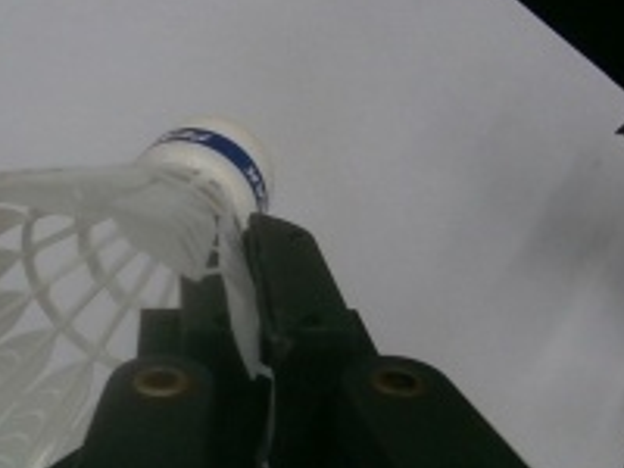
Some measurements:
For the spot at pixel [379, 301] and the spot at pixel [291, 394], which is farther from the camera? Answer in a sentence.
Of the two, the spot at pixel [379, 301] and the spot at pixel [291, 394], the farther is the spot at pixel [379, 301].
For the spot at pixel [166, 101] and the spot at pixel [497, 176], which is farther from the camera? Answer in a sentence.
Of the two, the spot at pixel [166, 101] and the spot at pixel [497, 176], the farther is the spot at pixel [497, 176].
For the spot at pixel [42, 138] and the spot at pixel [482, 316], which is farther from the camera? Answer in a sentence.
Of the two, the spot at pixel [42, 138] and the spot at pixel [482, 316], the farther is the spot at pixel [482, 316].
depth of the spot at pixel [195, 113]
(in centimetres) Roughly is fine. Answer in a sentence.
Along the camera's viewing axis, the spot at pixel [195, 113] is 40 cm out.
